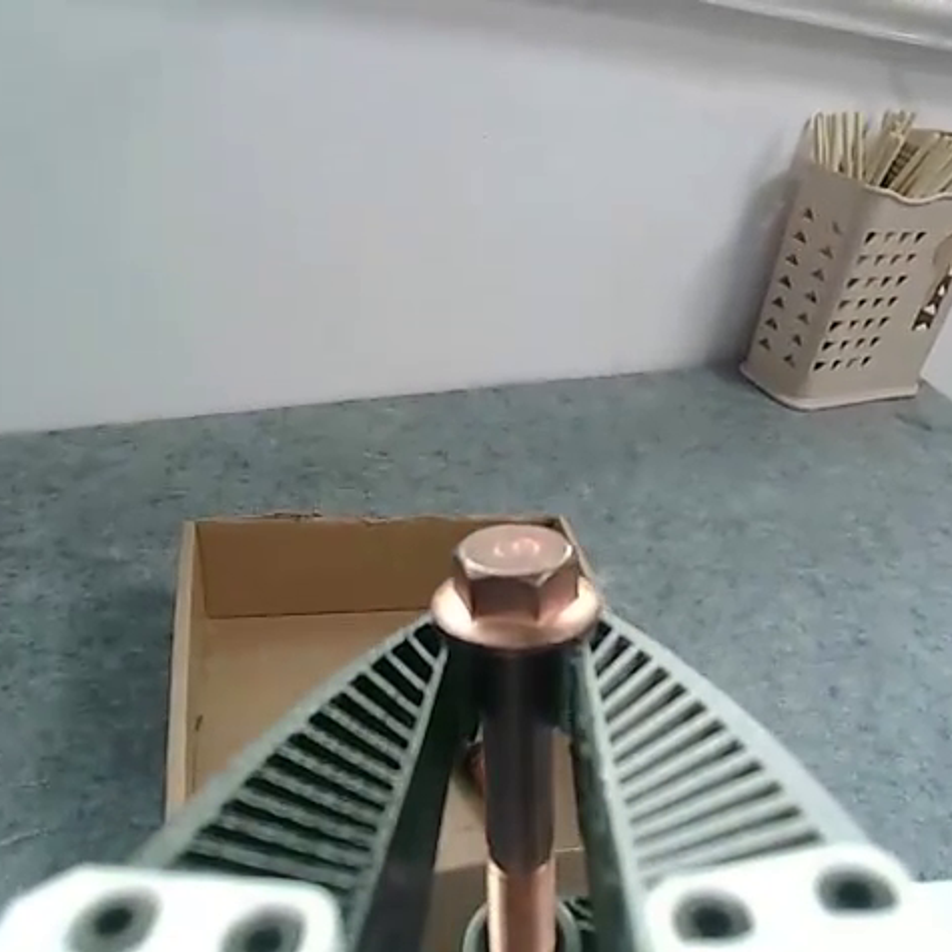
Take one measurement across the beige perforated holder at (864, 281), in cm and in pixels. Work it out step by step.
Real span ≈ 15.9 cm
Edges: (838, 406), (896, 196)
Span in the image = sqrt((896 - 838)^2 + (406 - 196)^2) = 218 px
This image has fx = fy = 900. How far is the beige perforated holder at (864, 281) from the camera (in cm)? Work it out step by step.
Distance = focal length * real span / span in the image = 900 * 15.9 / 218 = 65.6 cm
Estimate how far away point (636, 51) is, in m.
0.513
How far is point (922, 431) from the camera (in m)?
0.674
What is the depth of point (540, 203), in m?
0.533
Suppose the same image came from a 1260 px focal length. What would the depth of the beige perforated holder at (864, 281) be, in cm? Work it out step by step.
Distance = focal length * real span / span in the image = 1260 * 15.9 / 218 = 91.9 cm
